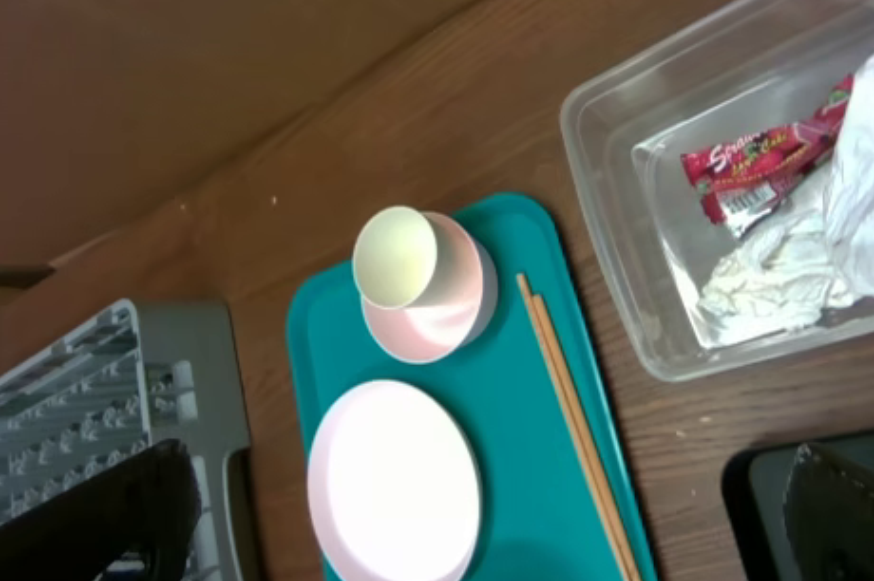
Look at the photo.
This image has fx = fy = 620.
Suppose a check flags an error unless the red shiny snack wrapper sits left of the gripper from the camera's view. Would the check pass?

no

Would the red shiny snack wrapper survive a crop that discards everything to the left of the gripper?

yes

